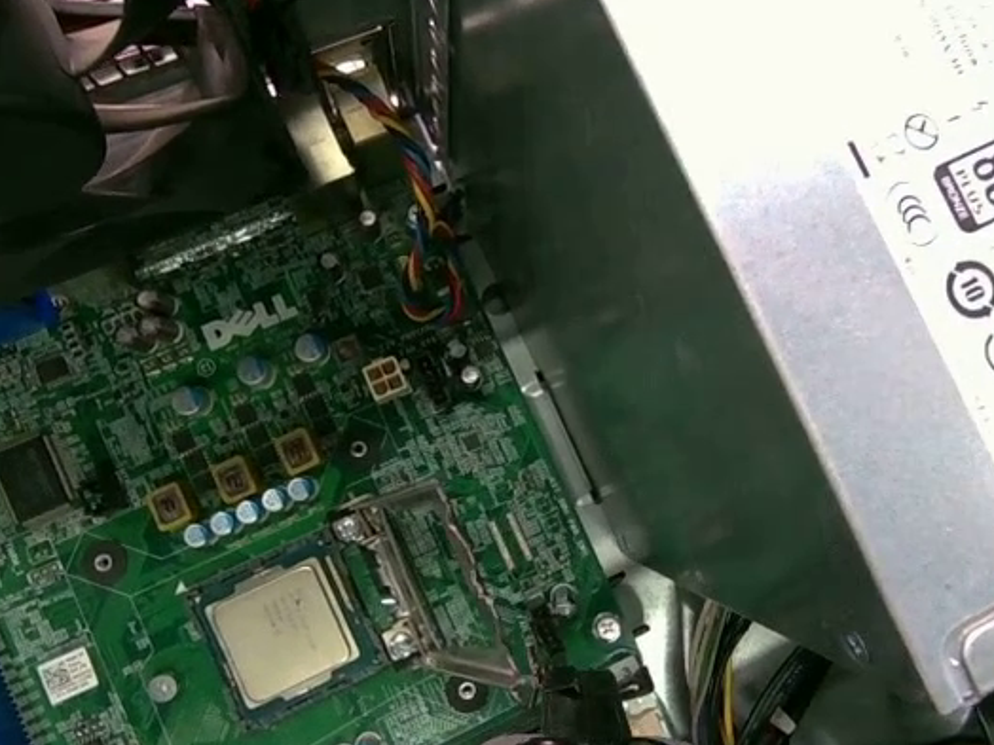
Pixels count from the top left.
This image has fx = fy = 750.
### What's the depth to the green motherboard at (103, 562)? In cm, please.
20.4 cm.

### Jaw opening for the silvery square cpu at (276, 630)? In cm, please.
I'd estimate 3.3 cm.

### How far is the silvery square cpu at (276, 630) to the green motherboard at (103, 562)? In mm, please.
About 52 mm.

